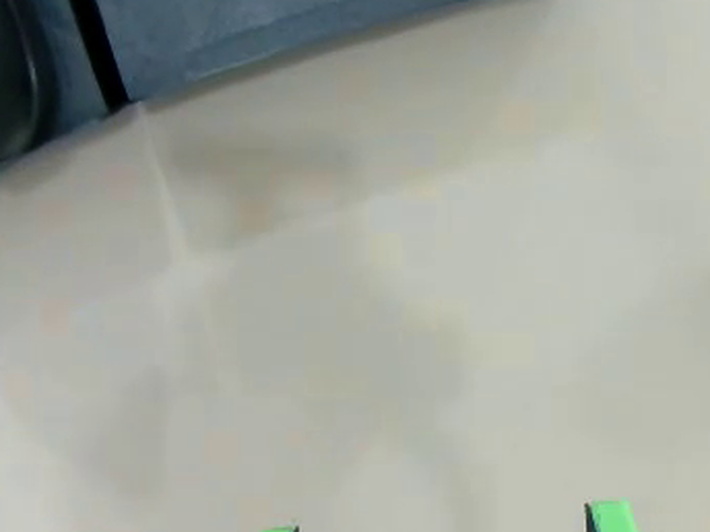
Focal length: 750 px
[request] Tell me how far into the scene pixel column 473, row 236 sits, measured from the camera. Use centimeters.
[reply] 35.3 centimeters
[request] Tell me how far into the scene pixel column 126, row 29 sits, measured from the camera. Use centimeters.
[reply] 27.1 centimeters
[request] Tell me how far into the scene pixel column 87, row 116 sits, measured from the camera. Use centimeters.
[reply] 27.6 centimeters
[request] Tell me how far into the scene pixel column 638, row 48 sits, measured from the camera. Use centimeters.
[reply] 35.5 centimeters
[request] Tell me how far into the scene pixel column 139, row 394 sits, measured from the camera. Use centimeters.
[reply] 34.5 centimeters
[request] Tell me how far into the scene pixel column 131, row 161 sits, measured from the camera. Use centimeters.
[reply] 33.9 centimeters
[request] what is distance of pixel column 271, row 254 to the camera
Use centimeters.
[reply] 34.6 centimeters
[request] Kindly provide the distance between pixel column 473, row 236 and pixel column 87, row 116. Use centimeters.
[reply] 18.3 centimeters
